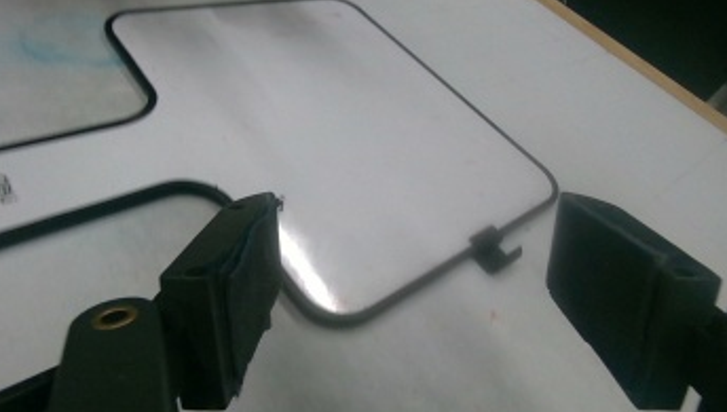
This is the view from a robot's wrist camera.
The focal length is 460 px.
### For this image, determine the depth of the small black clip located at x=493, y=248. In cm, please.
roughly 19.6cm

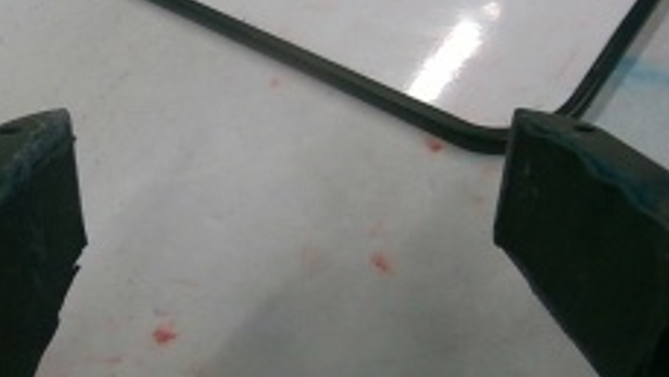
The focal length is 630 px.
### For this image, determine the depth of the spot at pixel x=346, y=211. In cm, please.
roughly 13.3cm

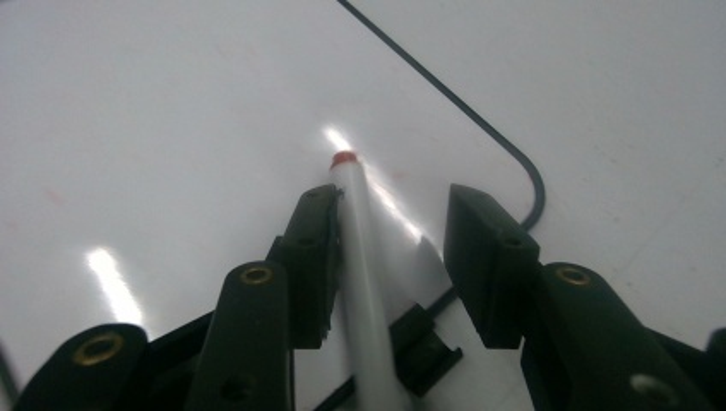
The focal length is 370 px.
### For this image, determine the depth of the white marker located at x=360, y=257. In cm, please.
roughly 9.7cm

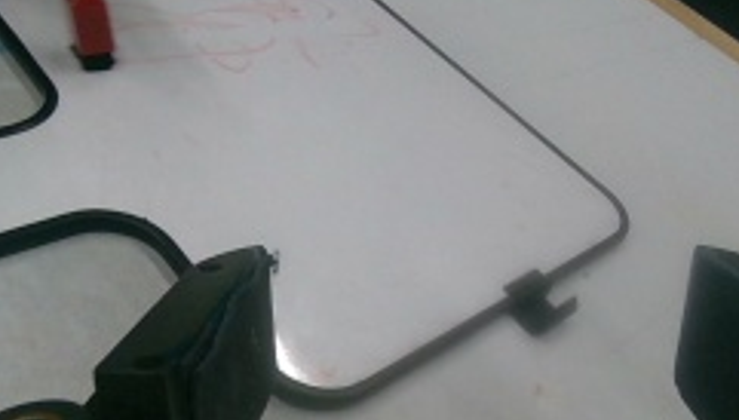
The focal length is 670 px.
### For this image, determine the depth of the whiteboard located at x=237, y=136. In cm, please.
roughly 22.3cm

